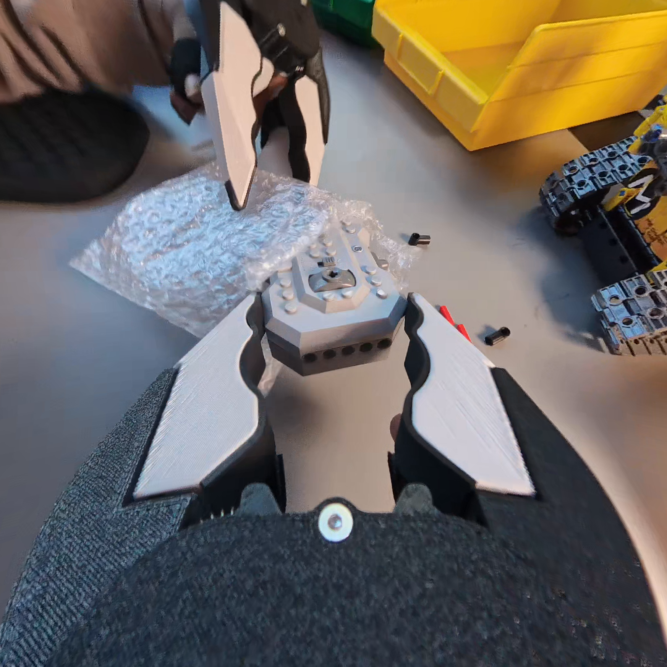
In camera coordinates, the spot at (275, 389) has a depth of 0.19 metres.
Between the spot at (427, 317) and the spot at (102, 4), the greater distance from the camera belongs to the spot at (102, 4).
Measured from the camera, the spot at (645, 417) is 0.19 metres away.
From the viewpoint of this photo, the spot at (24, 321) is 0.20 metres away.
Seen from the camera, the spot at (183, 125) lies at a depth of 0.30 metres.
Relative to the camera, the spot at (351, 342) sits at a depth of 0.13 metres.
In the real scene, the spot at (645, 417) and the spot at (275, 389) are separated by 0.23 metres, point to point.
